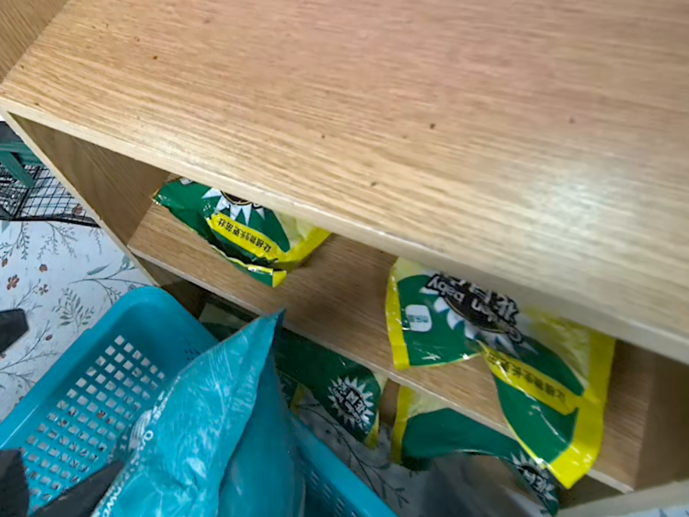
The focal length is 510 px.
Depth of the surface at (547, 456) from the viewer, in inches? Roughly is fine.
~10 inches

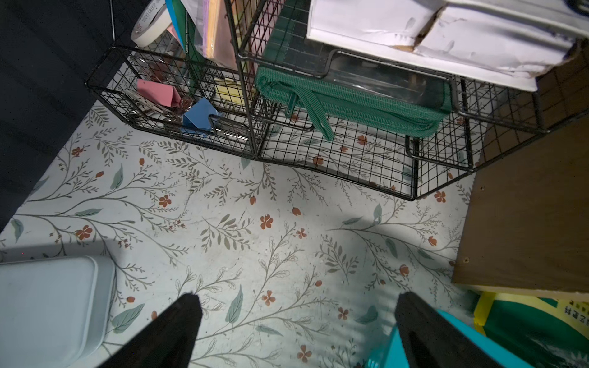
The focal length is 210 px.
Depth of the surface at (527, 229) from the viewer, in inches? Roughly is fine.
~8 inches

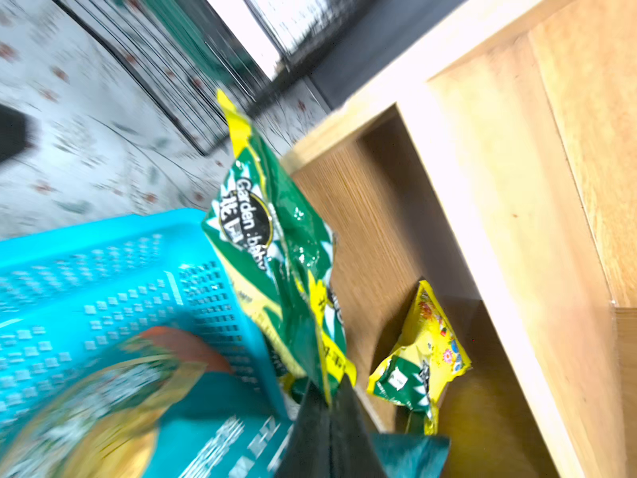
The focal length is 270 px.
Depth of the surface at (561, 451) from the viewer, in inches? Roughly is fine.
~5 inches

